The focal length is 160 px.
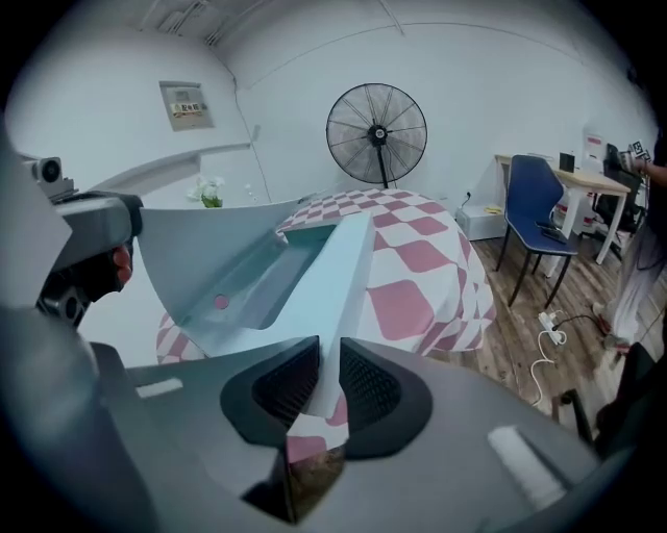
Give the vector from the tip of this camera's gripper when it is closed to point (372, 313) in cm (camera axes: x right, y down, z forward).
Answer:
(5.7, 0.9, 7.4)

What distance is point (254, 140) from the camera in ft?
4.566

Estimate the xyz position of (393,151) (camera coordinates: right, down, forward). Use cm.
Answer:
(47.8, -83.9, 101.2)

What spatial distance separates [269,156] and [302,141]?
429 mm

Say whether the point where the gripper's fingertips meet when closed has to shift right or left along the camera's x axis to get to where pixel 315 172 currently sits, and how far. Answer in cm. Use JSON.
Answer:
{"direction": "left", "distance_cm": 15.0}

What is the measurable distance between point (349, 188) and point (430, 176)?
2.628 feet

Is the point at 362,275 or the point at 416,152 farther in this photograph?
the point at 416,152

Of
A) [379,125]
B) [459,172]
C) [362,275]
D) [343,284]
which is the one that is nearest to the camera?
[343,284]

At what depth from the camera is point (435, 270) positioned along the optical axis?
0.201m

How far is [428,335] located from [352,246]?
0.139 m

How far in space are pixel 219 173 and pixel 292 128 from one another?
823 millimetres

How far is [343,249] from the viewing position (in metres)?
0.197

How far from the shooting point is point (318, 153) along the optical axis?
138.2cm

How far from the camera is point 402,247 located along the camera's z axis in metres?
0.267

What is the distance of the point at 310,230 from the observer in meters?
0.351

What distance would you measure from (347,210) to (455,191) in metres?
1.441

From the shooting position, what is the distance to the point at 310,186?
1.608 metres

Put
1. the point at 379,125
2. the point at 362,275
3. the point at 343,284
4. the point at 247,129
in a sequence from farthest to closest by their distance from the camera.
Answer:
the point at 247,129, the point at 379,125, the point at 362,275, the point at 343,284

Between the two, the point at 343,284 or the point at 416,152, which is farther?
the point at 416,152

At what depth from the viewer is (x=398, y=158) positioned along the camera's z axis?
102.8 centimetres

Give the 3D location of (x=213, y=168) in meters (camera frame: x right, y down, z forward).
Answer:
(-1.008, -0.807, 1.057)

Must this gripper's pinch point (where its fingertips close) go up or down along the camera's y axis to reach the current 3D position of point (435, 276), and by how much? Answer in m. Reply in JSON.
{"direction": "up", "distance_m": 0.033}

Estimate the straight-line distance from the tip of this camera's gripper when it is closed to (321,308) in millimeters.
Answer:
35

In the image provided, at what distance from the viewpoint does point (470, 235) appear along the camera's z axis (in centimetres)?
114.9

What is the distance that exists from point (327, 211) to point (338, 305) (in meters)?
0.514

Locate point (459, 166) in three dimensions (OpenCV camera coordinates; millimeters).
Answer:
(1182, -882, 1083)

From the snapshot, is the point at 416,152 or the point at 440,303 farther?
the point at 416,152
